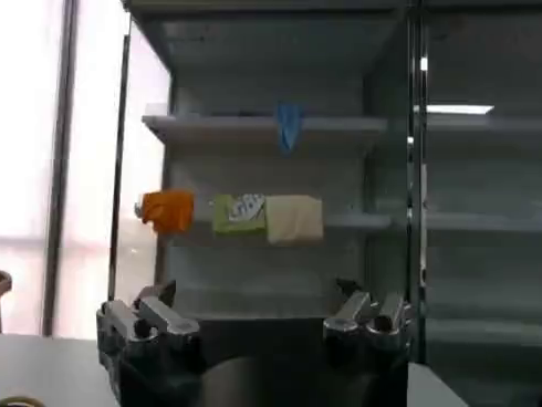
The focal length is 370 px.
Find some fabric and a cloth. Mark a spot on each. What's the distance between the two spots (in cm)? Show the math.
Fabric: pixel (239, 211), depth ≈ 127.4 cm
Cloth: pixel (293, 214), depth ≈ 125.7 cm
Offset in the image plane ≈ 18.6 cm
Depth offset = 127.4 - 125.7 = 1.7 cm
Straight-line distance = sqrt(offset in the image plane^2 + depth offset^2) = sqrt(18.6^2 + 1.7^2) = 18.7 cm
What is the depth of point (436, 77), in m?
1.15
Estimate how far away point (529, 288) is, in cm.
120.3
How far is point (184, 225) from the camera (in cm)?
127.9
